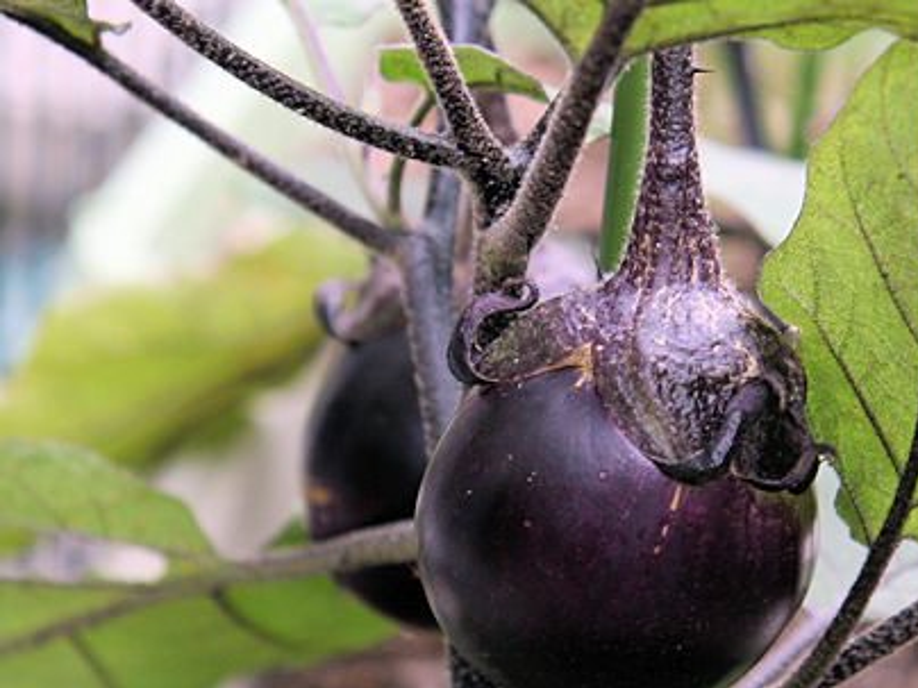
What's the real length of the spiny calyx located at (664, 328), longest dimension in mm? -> 91 millimetres.
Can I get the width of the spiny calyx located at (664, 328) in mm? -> 59 millimetres.
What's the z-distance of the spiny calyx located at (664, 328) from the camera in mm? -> 451 millimetres.
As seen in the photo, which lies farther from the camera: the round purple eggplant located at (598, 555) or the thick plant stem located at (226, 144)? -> The thick plant stem.
